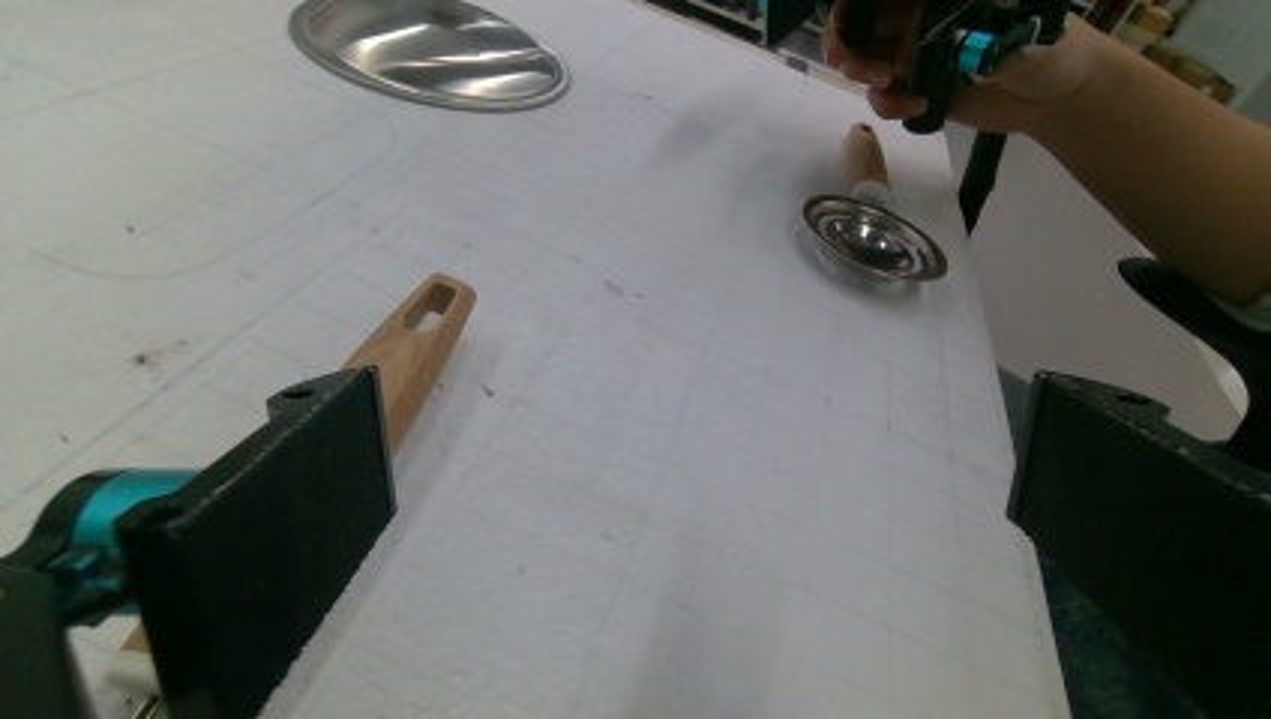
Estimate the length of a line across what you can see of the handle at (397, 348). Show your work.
Real size ≈ 2.0 cm
Edges: (373, 335), (438, 372)
Size in the image = √((438 - 373)² + (372 - 335)²) = 75 px
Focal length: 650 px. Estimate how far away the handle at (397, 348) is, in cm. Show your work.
Depth = focal length × real size / size in the image = 650 × 2.0 / 75 = 17.3 cm
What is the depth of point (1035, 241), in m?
1.98
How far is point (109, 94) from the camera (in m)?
0.25
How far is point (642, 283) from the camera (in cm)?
25.8
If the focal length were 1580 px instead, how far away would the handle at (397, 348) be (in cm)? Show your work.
Depth = focal length × real size / size in the image = 1580 × 2.0 / 75 = 42.1 cm
